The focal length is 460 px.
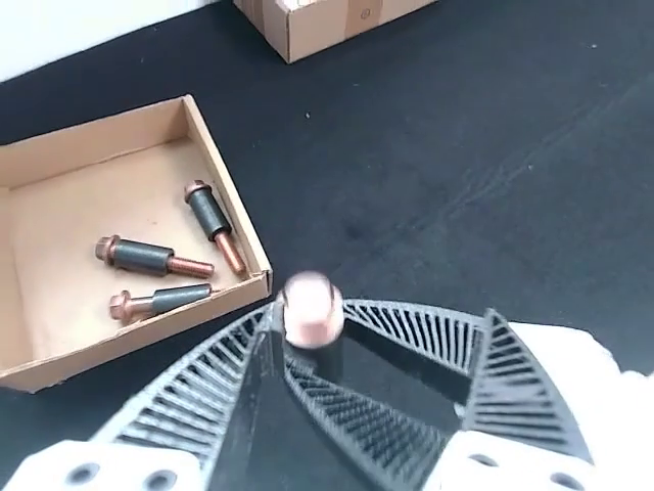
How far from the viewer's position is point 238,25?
1.341ft

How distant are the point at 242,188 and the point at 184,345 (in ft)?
0.381

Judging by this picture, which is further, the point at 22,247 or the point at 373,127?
the point at 373,127

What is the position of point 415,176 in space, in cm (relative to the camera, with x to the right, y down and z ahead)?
(7.4, -4.9, 35.6)

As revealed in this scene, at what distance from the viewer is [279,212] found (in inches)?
12.90

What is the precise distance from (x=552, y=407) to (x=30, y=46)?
428 millimetres

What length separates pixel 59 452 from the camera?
74mm

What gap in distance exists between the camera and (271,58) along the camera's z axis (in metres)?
0.394

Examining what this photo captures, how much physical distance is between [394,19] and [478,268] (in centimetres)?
25.3

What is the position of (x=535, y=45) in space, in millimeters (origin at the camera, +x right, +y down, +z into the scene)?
(205, -183, 440)

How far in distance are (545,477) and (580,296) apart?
0.294 meters

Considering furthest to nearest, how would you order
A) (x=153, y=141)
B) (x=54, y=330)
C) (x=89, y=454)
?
(x=153, y=141)
(x=54, y=330)
(x=89, y=454)

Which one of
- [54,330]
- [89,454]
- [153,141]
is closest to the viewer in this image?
[89,454]

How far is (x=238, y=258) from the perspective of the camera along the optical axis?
30.0 centimetres

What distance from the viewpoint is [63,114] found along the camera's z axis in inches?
13.70

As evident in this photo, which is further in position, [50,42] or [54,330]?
[50,42]

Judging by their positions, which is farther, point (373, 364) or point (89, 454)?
point (373, 364)

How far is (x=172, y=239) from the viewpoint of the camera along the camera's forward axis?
0.990 feet

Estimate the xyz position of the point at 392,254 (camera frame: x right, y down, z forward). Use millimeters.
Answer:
(52, 10, 324)

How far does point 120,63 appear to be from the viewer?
14.68 inches

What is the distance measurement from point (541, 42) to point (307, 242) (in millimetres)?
315

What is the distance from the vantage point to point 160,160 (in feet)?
1.083

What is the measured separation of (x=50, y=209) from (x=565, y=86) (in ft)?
1.402
